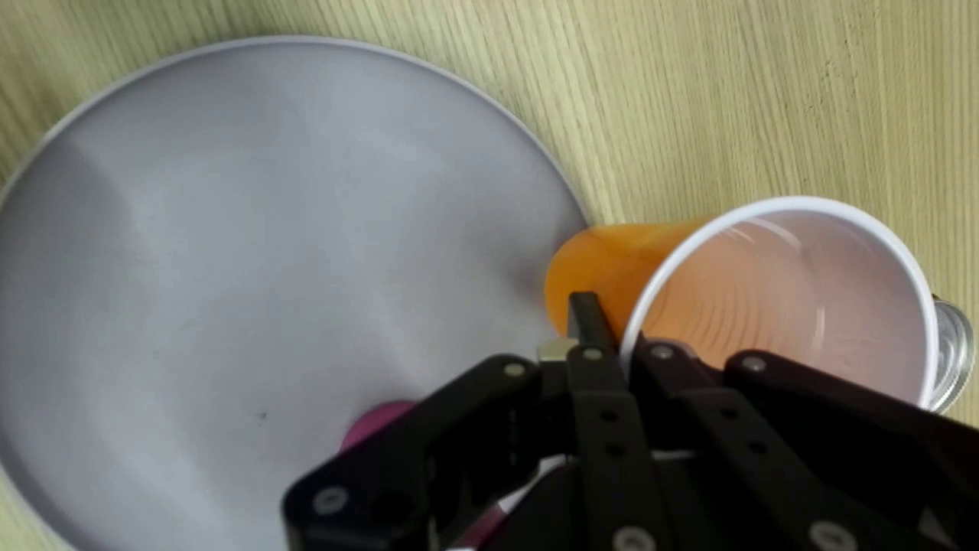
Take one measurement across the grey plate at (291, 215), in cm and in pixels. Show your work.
Physical size ≈ 16.7 cm
Edge pixels: (104, 94), (355, 416)
Apparent size = sqrt((355 - 104)^2 + (416 - 94)^2) = 408 px
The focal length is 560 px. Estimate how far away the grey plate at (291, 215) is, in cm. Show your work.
Depth = focal length * physical size / apparent size = 560 * 16.7 / 408 = 22.9 cm
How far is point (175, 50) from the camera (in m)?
0.216
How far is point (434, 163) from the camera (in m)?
0.248
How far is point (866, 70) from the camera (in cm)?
29.5
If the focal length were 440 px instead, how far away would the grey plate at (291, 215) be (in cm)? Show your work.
Depth = focal length * physical size / apparent size = 440 * 16.7 / 408 = 18.0 cm
